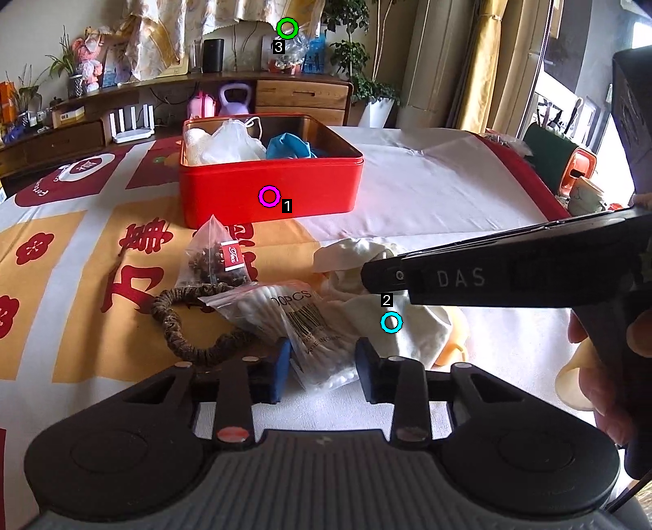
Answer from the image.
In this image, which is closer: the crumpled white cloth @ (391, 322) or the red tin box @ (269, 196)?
the crumpled white cloth
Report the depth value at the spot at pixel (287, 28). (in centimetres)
127.0 centimeters
